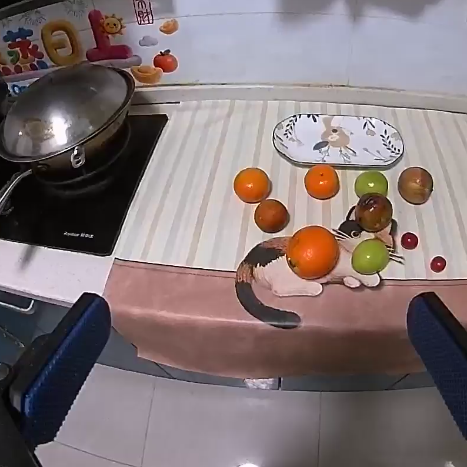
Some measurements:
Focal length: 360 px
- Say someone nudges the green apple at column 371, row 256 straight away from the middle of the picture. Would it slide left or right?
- right
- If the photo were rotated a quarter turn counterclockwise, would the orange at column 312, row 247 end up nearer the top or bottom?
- top
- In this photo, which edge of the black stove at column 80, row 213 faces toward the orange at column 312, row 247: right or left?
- right
